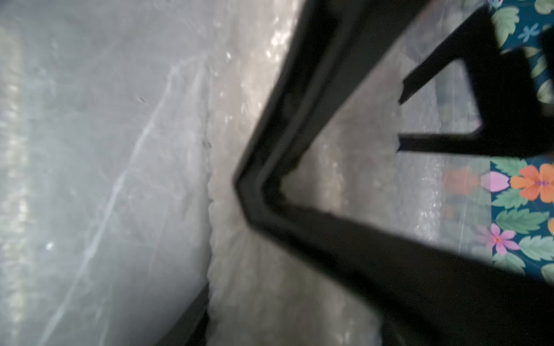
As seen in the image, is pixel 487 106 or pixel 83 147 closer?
pixel 83 147

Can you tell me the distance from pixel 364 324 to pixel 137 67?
0.131 metres

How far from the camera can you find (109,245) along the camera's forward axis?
6.9cm

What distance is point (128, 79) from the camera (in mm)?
72

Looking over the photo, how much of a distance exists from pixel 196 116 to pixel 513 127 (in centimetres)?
13.6

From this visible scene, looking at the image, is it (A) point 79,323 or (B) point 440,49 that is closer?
(A) point 79,323

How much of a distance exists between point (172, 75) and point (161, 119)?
1.8 centimetres

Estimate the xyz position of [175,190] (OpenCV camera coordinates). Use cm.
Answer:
(-4.6, 0.8, 8.0)

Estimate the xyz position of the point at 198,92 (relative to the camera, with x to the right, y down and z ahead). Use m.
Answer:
(-0.038, -0.031, 0.085)

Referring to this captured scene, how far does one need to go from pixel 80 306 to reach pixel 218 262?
1.74 inches

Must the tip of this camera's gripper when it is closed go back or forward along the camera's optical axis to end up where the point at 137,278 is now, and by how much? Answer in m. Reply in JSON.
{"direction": "back", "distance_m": 0.023}

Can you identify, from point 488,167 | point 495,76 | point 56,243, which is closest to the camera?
point 56,243

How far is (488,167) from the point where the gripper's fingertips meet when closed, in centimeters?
51.7

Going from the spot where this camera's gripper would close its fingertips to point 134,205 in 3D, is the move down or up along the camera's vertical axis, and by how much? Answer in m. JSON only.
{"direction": "up", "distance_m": 0.038}

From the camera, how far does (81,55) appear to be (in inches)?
2.57

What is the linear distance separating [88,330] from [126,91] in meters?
0.078

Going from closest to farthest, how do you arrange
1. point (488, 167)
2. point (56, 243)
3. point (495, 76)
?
point (56, 243) → point (495, 76) → point (488, 167)

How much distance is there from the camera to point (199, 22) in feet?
0.279

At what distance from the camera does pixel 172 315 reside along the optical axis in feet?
0.254

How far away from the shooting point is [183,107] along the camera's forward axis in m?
0.082

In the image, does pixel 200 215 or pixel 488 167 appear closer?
pixel 200 215

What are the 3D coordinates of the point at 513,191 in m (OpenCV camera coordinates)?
(0.489, 0.046, 0.415)

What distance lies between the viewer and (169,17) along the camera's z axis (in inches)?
3.12

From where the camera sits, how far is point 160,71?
0.255 ft

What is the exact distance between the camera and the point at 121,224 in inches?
2.78

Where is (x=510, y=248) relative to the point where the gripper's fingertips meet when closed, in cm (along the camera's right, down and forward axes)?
(48.4, 11.1, 32.2)

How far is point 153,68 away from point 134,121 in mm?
21
